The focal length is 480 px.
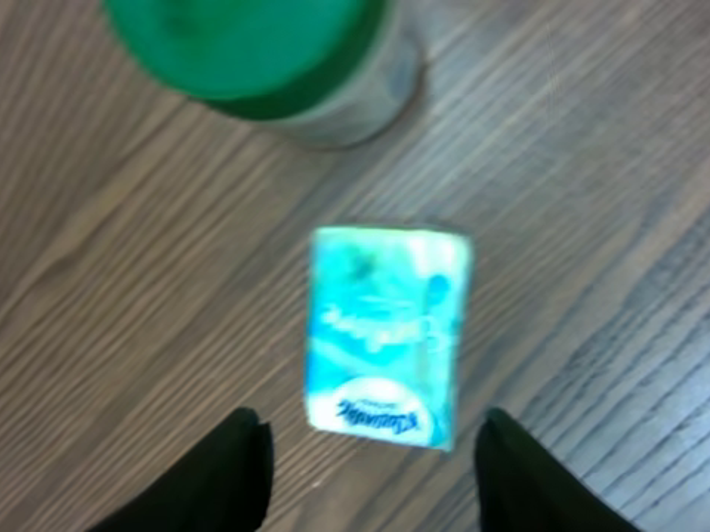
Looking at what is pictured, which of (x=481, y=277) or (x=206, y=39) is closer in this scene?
(x=206, y=39)

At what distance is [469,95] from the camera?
172 millimetres

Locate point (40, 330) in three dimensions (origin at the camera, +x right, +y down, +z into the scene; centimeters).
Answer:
(-15.0, 3.1, 22.8)

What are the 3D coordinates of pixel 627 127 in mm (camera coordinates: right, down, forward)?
(93, -47, 161)

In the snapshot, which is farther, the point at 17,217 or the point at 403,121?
the point at 17,217

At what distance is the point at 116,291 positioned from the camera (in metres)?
0.216

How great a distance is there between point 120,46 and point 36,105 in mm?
51

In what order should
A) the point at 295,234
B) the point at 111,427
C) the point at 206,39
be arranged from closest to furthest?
1. the point at 206,39
2. the point at 295,234
3. the point at 111,427

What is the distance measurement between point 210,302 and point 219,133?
7.0 centimetres

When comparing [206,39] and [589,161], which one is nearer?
[206,39]

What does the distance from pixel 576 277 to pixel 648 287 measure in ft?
0.079

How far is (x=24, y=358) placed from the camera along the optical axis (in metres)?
0.232

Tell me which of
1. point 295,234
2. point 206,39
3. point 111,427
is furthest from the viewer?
point 111,427

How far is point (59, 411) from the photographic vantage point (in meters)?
0.230

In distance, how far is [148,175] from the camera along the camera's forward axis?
0.206 m

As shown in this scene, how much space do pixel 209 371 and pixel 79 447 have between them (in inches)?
3.29

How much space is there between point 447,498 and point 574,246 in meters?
0.110

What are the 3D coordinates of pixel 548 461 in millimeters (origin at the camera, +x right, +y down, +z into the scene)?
(29, 29, 71)

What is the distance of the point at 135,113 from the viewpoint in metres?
0.204

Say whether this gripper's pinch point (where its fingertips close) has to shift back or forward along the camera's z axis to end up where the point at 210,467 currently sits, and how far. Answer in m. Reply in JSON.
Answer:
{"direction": "back", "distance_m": 0.026}

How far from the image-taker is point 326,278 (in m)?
0.163

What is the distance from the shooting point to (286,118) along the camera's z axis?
122 mm

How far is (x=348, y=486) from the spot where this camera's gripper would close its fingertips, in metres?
0.119

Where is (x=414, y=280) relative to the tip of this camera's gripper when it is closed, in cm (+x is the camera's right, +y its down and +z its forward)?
(2.0, -2.9, 6.1)

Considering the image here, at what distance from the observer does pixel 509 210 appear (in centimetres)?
17.3

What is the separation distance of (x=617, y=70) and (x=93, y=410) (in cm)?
25.9

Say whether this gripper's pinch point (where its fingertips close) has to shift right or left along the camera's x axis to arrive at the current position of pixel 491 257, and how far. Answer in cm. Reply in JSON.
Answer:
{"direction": "right", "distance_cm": 5.1}
